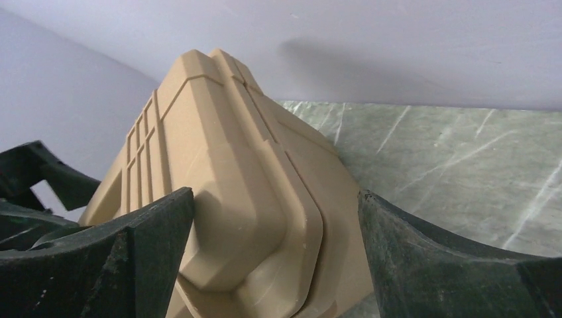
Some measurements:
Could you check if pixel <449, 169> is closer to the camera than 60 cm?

Yes.

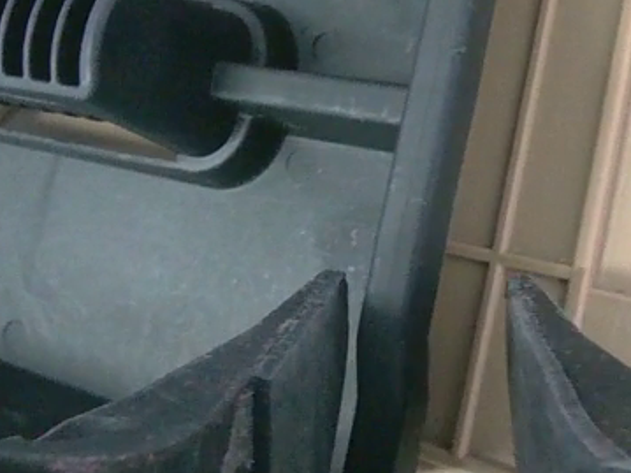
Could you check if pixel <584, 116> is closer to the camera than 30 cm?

Yes.

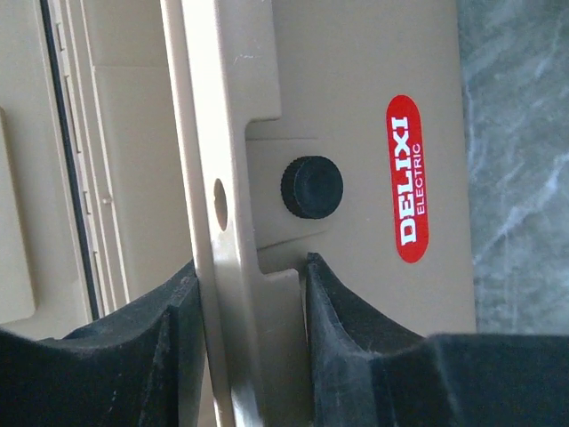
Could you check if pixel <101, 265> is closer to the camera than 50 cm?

Yes.

